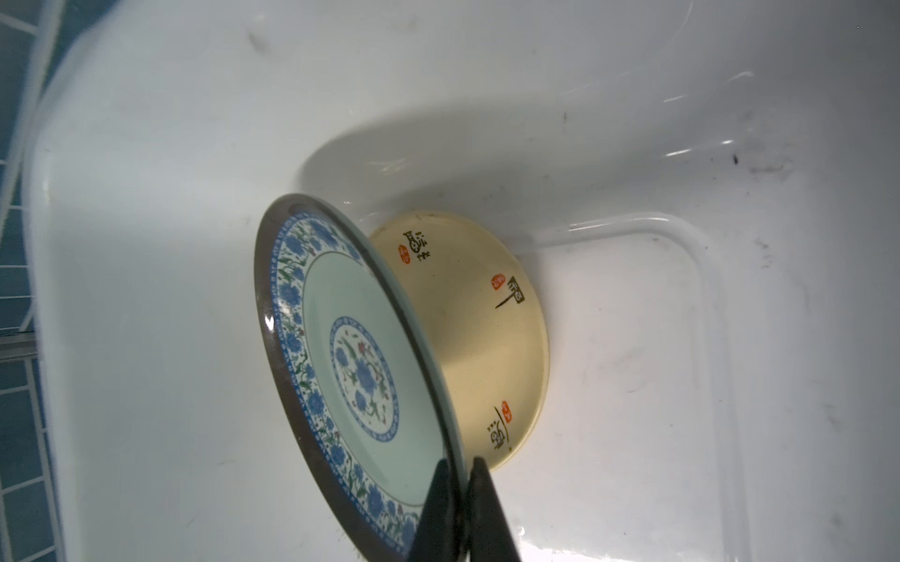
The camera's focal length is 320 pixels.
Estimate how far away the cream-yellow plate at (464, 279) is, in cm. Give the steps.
Real span ≈ 12.4 cm
Edge pixels: (429, 212), (527, 435)
Span in the image = √((527 - 429)² + (435 - 212)²) = 244 px
Depth = focal length · real span / span in the image = 320 · 12.4 / 244 = 16.3 cm
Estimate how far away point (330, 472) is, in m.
0.15
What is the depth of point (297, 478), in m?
0.21
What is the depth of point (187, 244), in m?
0.16
